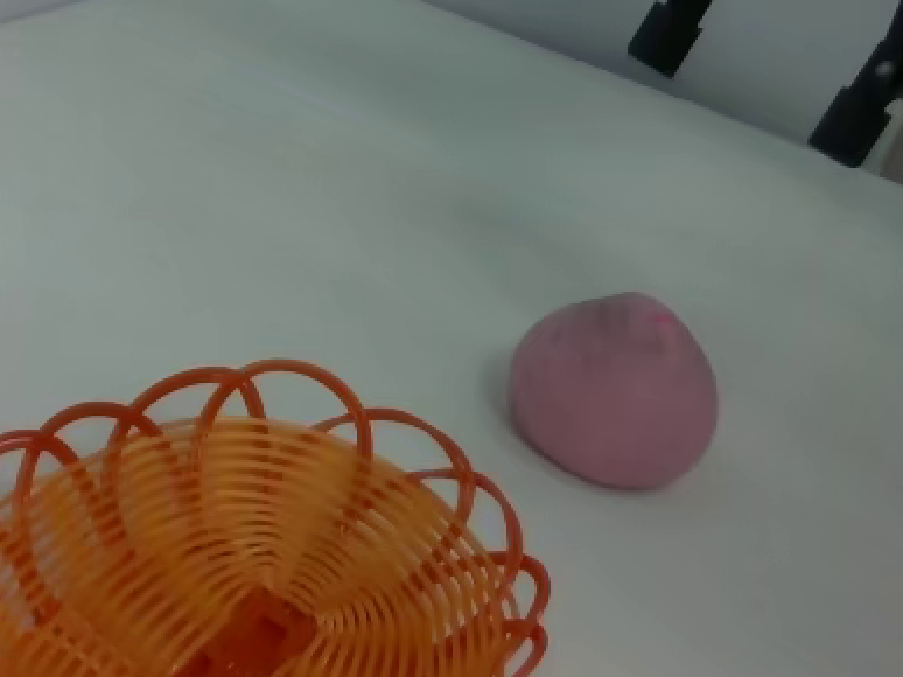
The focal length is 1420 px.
The peach measures 6.2 cm across.
Of the peach and the white counter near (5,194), the lower depth value goes to the peach.
